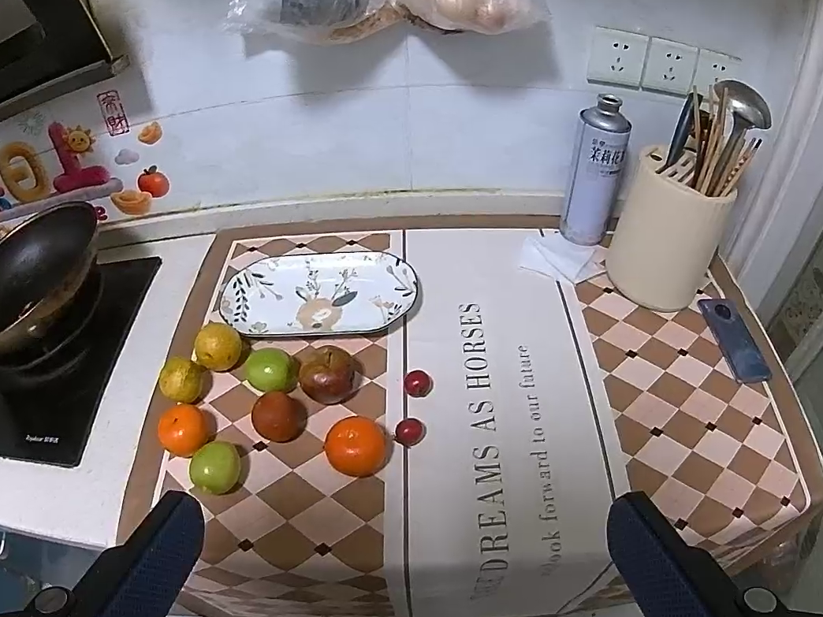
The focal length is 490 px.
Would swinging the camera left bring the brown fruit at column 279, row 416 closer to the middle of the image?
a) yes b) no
a)
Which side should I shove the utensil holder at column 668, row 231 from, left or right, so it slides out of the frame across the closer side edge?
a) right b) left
b)
